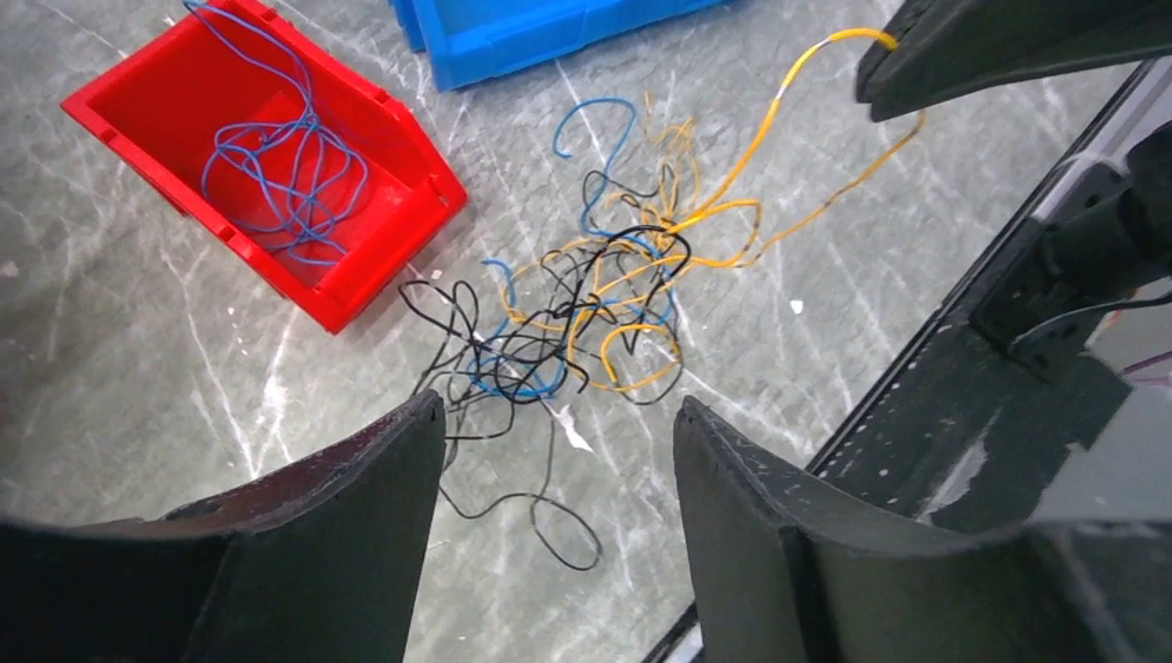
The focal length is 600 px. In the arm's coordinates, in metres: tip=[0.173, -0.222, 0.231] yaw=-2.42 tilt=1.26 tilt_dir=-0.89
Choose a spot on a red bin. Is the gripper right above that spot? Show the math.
Red bin: pixel (387, 263)
Spot straight below the gripper: (528, 496)
Offset right in the image ≈ -0.091 m
Offset up in the image ≈ 0.128 m
Image right, in the arm's axes = (cos(yaw), sin(yaw)) = (cos(-2.42), sin(-2.42)) = (-0.751, -0.661)
Image up, in the arm's axes = (-sin(yaw), cos(yaw)) = (0.661, -0.751)
Move = offset right × image right + offset up × image up = -0.091 × (-0.751, -0.661) + 0.128 × (0.661, -0.751) = (0.153, -0.036) m
Target = tip + move = (0.173, -0.222) + (0.153, -0.036) = (0.326, -0.258) m
Distance to move = √(0.153² + (-0.036)²) = 0.157 m
Lined up (within 0.02 m)? 0.157 ≥ 0.02, so no
